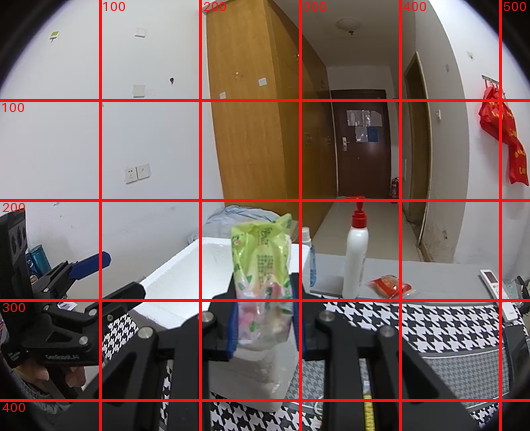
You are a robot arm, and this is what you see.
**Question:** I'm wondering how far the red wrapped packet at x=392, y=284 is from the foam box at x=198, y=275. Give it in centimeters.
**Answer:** 35.9

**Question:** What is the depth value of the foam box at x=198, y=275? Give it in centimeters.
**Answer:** 28.8

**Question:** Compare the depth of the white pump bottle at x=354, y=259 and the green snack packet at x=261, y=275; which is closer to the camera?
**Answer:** green snack packet

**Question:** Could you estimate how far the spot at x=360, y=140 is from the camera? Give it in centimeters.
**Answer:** 311.9

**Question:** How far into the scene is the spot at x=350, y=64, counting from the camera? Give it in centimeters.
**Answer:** 254.5

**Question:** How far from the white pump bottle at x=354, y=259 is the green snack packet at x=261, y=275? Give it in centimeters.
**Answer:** 27.2

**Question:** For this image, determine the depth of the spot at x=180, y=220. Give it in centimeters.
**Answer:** 132.8

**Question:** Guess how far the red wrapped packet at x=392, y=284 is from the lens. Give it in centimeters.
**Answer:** 33.6

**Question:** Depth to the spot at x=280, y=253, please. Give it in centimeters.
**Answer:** 10.7

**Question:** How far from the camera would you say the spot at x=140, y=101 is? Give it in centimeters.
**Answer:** 88.9

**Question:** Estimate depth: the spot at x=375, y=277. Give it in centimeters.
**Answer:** 39.9

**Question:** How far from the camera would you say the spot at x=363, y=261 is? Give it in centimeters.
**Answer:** 32.4

